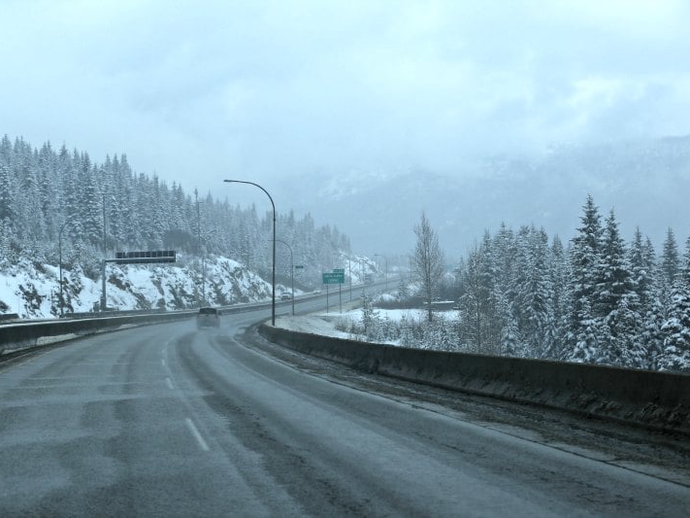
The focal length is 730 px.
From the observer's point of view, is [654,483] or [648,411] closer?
[654,483]

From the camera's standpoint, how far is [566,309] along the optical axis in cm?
6056

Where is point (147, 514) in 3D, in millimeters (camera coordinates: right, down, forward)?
(-1657, 2136, 6050)

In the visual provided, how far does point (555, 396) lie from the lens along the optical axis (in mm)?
12843

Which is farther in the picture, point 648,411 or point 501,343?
point 501,343

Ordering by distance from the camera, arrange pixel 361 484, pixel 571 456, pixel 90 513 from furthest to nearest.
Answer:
pixel 571 456 > pixel 361 484 > pixel 90 513

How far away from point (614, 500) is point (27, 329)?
31799mm

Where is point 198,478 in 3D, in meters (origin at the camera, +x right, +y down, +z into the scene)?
(-1.48, 2.22, 7.33)

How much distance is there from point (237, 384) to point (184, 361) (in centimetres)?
846

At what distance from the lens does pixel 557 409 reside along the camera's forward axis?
494 inches

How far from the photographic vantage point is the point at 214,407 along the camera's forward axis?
41.9ft

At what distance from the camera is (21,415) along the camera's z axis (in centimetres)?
1167

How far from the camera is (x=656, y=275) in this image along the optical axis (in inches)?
2520

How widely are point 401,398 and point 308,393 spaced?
2.09 metres

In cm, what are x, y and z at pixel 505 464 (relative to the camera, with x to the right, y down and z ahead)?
(182, 233, 825)

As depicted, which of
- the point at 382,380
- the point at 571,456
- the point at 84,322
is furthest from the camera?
the point at 84,322

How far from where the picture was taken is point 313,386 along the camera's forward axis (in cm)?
1704

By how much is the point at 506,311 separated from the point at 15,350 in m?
50.5

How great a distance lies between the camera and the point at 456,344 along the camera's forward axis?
6673cm

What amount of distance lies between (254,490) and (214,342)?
32.6m

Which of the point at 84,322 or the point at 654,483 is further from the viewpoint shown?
the point at 84,322

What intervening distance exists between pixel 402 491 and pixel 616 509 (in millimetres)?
1901

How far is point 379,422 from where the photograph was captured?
11350mm
